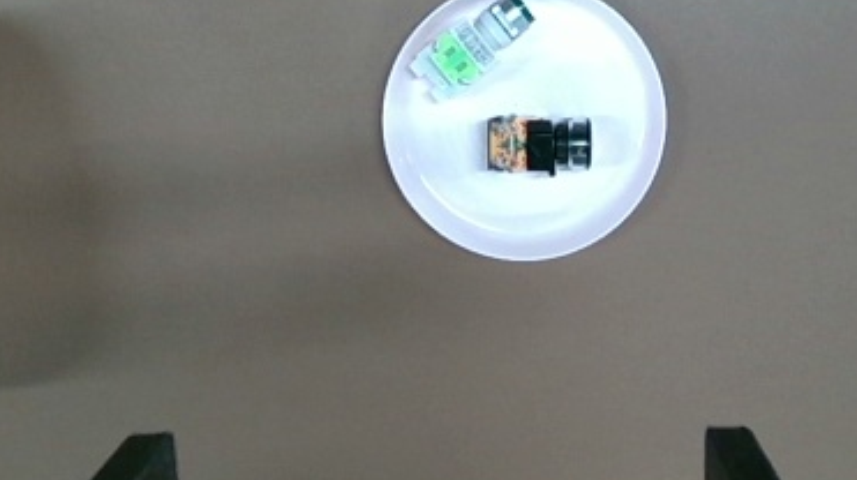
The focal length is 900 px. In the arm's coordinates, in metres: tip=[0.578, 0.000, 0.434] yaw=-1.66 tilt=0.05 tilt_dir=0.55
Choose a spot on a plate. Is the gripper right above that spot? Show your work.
Plate: pixel (578, 65)
Where the gripper would land: (495, 164)
Offset right in the picture ≈ 0.056 m
Offset up in the picture ≈ 0.061 m
Picture right, in the arm's axes = (cos(yaw), sin(yaw)) = (cos(-1.66), sin(-1.66)) = (-0.089, -0.996)
Picture up, in the arm's axes = (-sin(yaw), cos(yaw)) = (0.996, -0.089)
Move = offset right × picture right + offset up × picture up = 0.056 × (-0.089, -0.996) + 0.061 × (0.996, -0.089) = (0.056, -0.061) m
New position = tip + move = (0.578, 0.000) + (0.056, -0.061) = (0.634, -0.061) m
Length of the move = √(0.056² + (-0.061)²) = 0.083 m
Lined up (within 0.02 m)? 0.083 ≥ 0.02, so no
